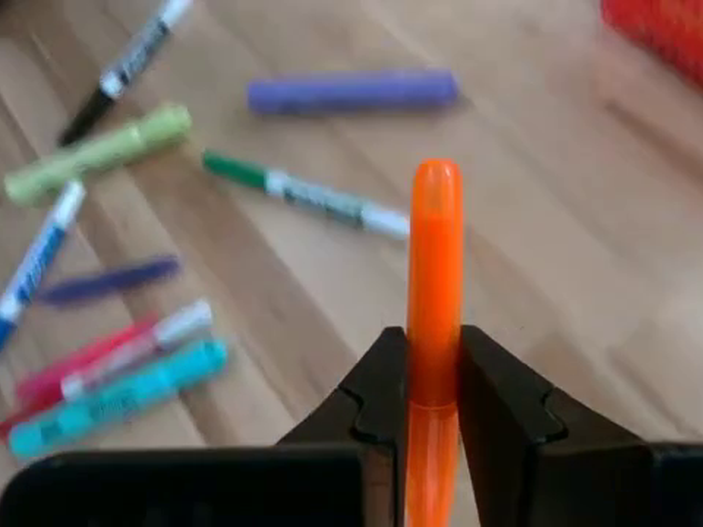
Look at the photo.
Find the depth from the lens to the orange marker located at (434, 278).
0.091 metres
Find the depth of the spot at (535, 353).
0.217 metres
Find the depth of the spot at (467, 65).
0.266 metres
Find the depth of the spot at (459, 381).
0.092 metres
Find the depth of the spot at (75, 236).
0.309 metres
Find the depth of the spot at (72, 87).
0.347 metres
